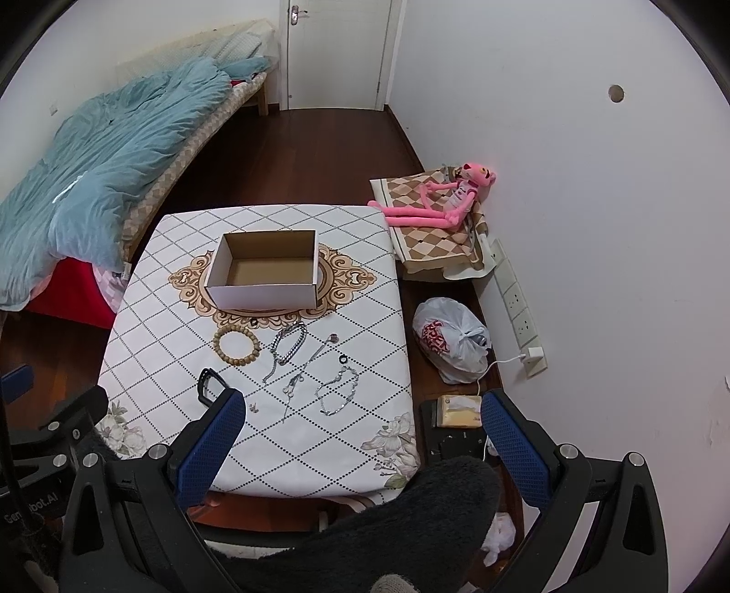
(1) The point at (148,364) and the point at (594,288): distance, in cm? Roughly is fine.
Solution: around 89 cm
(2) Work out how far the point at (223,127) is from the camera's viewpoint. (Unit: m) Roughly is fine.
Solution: around 1.79 m
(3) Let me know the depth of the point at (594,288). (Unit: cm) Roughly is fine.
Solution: around 46 cm
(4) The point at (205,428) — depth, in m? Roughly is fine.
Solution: around 0.08 m
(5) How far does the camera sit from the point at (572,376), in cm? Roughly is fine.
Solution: around 52 cm
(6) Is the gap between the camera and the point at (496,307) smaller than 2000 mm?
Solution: yes
